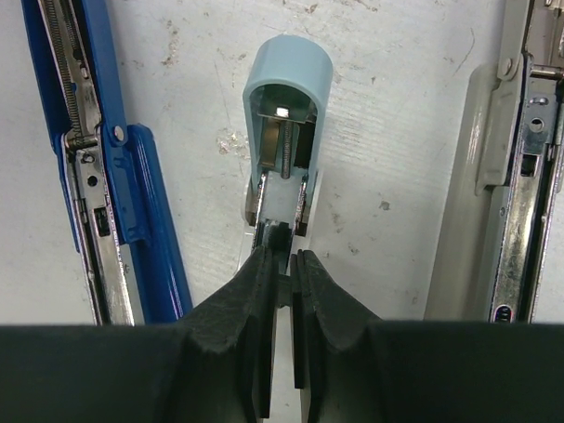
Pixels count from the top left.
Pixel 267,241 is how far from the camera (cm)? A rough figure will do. about 15 cm
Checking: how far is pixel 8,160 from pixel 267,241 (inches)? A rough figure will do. about 5 in
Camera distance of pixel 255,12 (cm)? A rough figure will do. about 17 cm
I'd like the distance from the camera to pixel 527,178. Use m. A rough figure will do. about 0.14 m
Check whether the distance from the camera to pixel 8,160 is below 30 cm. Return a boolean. true
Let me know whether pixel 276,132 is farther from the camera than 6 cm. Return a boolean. true
